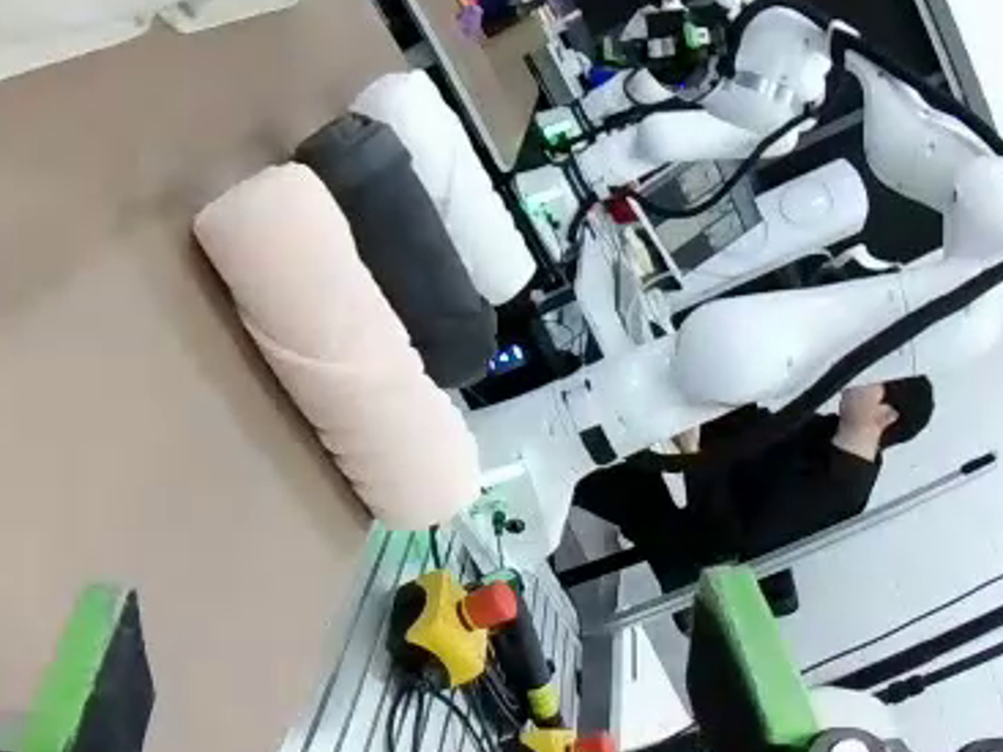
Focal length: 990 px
* **the fluffy cream towel seen at <277, 236> width:** 73 mm
* **distance from camera to the fluffy cream towel seen at <277, 236>:** 506 mm
* **the fluffy cream towel seen at <277, 236> len:** 214 mm
